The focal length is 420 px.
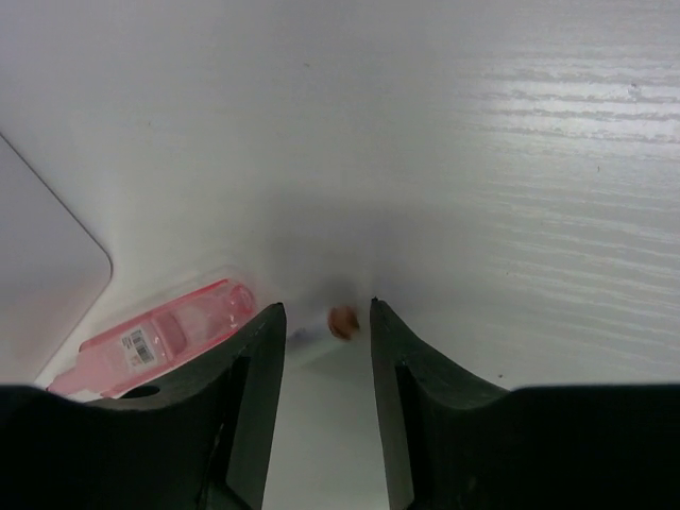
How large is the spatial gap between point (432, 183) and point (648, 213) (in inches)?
2.54

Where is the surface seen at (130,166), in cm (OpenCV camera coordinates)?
(-8.6, -3.7, 16.8)

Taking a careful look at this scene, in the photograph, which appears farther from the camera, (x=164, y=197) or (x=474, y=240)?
(x=164, y=197)

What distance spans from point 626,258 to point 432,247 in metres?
0.059

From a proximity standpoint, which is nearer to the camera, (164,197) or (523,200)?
(523,200)

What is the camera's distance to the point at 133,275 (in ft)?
0.578

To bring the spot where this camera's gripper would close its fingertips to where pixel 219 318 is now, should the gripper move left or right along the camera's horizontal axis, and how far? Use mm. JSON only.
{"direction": "left", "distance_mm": 41}

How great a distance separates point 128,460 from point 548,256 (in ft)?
0.416

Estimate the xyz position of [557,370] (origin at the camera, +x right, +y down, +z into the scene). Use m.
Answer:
(0.071, 0.037, 0.138)

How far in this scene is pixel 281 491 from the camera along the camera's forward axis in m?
0.173

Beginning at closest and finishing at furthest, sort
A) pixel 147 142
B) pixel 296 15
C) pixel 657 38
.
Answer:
pixel 657 38 < pixel 296 15 < pixel 147 142

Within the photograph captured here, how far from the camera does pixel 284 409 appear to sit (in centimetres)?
16.7

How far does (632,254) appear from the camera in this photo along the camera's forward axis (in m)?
0.127

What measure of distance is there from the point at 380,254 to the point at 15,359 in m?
0.154

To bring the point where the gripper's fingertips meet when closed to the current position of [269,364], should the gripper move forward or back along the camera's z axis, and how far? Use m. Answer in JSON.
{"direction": "back", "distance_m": 0.033}

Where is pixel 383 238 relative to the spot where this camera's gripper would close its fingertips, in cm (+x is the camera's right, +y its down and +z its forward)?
(1.9, -2.6, -0.3)

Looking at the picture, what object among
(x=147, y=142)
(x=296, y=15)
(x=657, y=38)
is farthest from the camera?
(x=147, y=142)

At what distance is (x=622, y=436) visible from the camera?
32 mm

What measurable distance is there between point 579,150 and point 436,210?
4.6 cm

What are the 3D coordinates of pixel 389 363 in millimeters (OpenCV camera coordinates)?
(11, 24, 94)

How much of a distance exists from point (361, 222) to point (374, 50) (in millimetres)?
57

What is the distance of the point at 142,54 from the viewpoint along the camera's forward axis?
160mm

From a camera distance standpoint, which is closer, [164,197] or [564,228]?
[564,228]

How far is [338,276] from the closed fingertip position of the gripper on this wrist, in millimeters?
14

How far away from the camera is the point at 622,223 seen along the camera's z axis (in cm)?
12.7

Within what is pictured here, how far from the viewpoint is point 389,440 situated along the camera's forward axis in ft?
0.317

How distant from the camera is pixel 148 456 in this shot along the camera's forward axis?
0.052m
